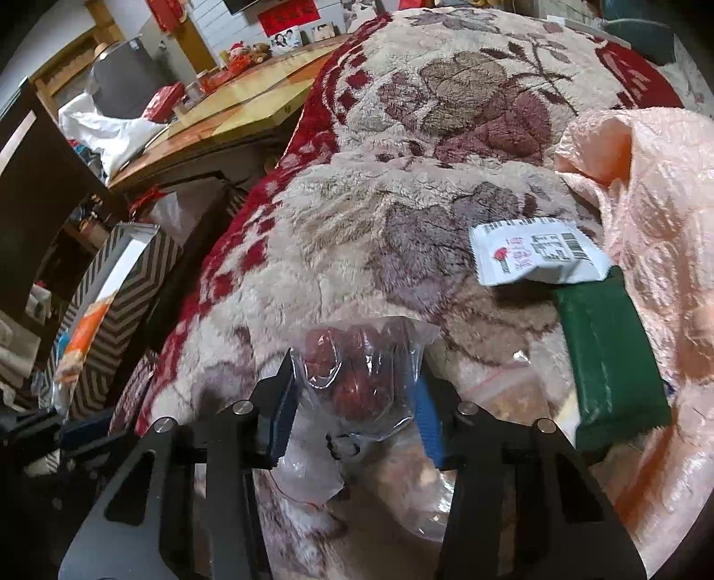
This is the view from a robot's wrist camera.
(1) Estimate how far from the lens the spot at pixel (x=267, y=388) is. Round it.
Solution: 3 inches
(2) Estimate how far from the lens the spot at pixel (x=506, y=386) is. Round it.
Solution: 4 inches
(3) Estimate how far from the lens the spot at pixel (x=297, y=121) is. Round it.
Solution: 15 inches
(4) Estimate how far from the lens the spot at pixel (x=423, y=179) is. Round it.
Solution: 7 inches
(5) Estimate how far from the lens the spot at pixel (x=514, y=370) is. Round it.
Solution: 5 inches
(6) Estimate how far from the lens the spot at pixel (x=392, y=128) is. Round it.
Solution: 10 inches
